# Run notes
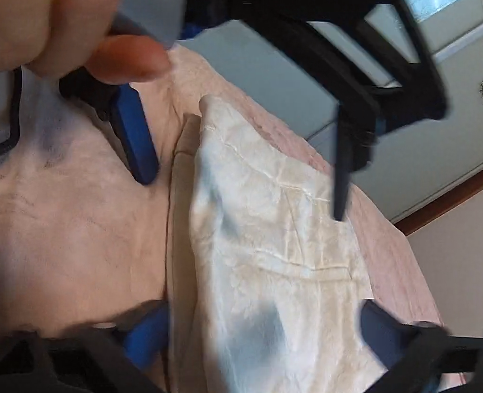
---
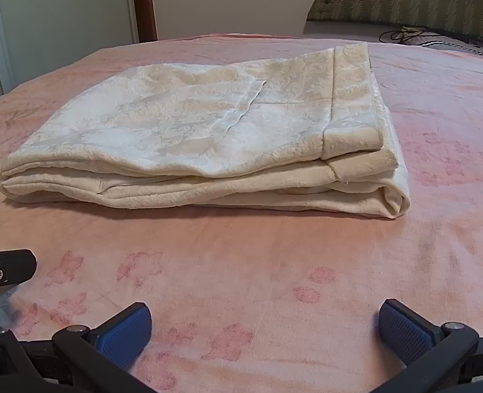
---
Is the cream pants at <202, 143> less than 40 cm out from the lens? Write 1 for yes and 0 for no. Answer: 1
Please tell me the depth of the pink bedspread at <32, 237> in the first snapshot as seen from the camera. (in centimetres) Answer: 12.6 cm
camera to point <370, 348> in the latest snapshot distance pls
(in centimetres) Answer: 12.4 cm
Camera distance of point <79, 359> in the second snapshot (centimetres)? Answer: 7.2 cm
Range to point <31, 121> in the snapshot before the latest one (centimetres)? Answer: 15.3 cm
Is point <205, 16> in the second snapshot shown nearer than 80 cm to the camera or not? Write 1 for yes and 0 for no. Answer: 0
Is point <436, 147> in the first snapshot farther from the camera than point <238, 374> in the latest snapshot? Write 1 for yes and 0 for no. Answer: 1
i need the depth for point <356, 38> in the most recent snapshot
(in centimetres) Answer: 130.7 cm
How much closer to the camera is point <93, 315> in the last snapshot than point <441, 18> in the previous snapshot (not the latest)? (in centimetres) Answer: 57.6 cm
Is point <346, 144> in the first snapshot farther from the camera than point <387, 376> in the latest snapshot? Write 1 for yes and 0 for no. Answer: 1
